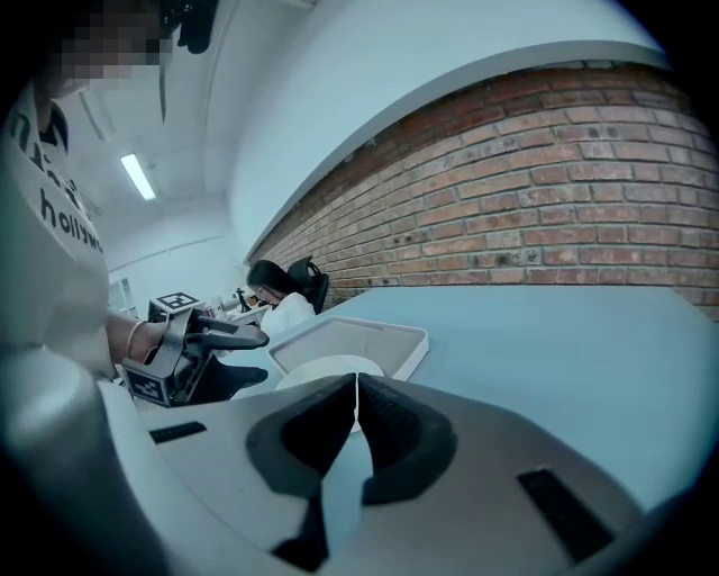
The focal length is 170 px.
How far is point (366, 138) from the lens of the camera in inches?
22.96

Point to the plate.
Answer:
[329, 368]

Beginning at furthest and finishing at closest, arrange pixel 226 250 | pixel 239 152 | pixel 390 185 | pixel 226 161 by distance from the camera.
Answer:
pixel 226 250, pixel 226 161, pixel 239 152, pixel 390 185

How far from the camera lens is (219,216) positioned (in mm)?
2828

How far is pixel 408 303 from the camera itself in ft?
1.83

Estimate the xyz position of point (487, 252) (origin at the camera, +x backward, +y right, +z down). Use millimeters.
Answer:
(-487, 430, -128)

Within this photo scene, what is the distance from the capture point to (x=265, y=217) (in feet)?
4.61

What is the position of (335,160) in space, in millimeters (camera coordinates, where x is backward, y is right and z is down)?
(-711, -117, -639)

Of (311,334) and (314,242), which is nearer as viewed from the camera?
(311,334)

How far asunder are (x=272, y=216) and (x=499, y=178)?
1.50 meters

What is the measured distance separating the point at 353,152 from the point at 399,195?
35.5 centimetres

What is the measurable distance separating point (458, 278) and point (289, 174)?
1139 mm

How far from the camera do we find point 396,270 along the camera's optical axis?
2.565 feet

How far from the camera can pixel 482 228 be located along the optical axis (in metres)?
0.47

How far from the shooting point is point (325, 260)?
3.840 ft

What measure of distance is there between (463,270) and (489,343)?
0.38 m

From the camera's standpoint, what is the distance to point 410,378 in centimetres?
24.4

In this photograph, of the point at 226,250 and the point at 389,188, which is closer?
the point at 389,188
